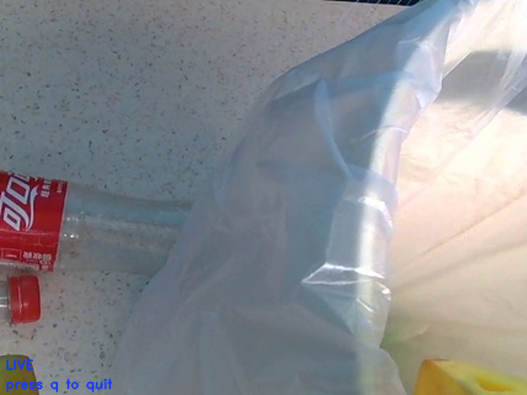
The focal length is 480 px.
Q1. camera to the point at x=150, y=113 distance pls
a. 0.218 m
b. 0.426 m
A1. b. 0.426 m

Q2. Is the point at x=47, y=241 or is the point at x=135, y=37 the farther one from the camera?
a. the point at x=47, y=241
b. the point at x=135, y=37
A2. b. the point at x=135, y=37

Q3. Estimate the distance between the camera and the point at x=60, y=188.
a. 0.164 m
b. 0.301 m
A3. b. 0.301 m

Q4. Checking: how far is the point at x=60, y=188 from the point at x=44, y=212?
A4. 0.021 m

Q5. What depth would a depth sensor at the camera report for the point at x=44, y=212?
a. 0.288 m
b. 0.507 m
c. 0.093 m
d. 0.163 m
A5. a. 0.288 m

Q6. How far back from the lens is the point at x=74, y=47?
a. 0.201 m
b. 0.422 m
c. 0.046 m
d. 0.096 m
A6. b. 0.422 m

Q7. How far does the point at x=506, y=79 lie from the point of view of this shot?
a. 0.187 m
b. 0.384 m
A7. a. 0.187 m

